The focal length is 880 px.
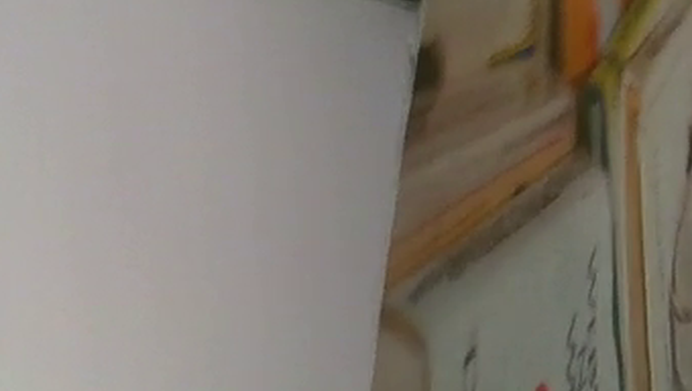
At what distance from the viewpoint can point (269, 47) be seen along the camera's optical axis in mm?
715

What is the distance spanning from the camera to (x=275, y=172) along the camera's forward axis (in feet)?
2.178

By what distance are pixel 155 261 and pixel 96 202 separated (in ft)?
0.181

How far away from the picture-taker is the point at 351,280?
0.663m

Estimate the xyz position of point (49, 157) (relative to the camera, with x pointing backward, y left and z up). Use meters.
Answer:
(-0.559, 0.196, 0.024)

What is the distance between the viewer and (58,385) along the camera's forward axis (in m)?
0.501

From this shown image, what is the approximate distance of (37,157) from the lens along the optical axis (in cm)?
55.4

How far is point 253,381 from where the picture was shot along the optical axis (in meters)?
0.579

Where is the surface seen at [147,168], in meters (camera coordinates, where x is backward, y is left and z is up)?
(-0.600, 0.139, 0.019)

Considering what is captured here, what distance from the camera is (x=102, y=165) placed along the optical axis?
580 millimetres

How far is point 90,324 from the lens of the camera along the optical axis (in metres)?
0.528

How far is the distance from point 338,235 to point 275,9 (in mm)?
204

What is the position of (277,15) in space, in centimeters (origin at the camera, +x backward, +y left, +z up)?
(-73.7, 5.9, 15.2)

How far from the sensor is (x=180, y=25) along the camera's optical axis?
67.0 cm
